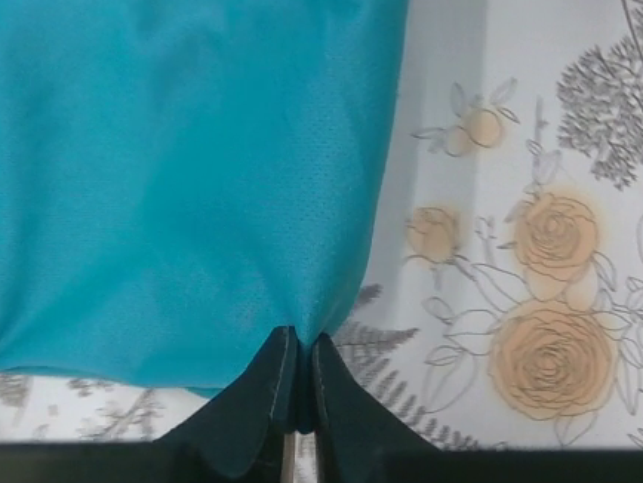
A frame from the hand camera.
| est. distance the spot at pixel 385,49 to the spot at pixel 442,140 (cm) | 4.7 |
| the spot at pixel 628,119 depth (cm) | 19.0 |
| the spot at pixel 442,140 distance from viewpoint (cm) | 19.8 |
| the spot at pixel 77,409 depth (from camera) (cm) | 21.2 |
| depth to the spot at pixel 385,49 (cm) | 16.1 |
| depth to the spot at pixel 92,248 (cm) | 20.2 |
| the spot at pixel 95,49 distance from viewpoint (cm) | 20.1 |
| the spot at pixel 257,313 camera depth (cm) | 18.5 |
